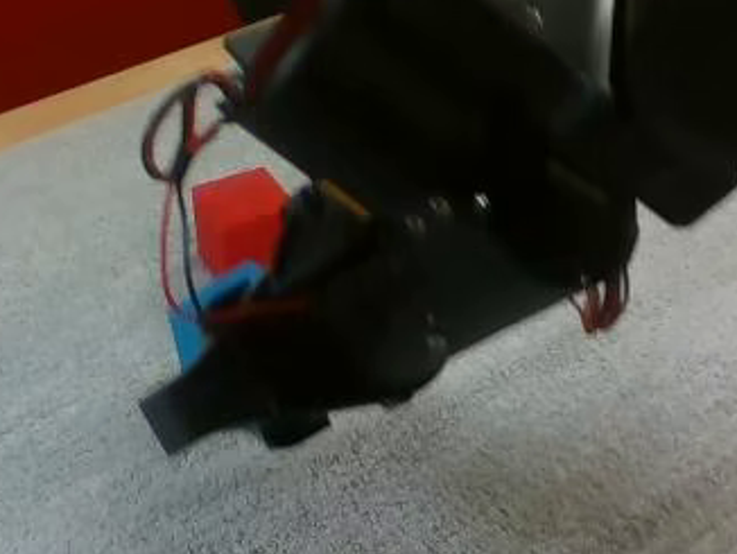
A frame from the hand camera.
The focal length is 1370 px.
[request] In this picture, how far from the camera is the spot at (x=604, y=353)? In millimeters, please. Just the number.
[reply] 626
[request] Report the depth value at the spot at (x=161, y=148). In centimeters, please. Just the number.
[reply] 76.3
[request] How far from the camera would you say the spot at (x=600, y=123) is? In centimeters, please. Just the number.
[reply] 33.4
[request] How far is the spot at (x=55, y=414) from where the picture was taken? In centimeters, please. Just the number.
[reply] 58.8
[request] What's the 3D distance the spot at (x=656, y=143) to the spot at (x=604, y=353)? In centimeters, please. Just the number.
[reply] 30.1
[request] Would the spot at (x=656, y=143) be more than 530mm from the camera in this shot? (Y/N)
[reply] N
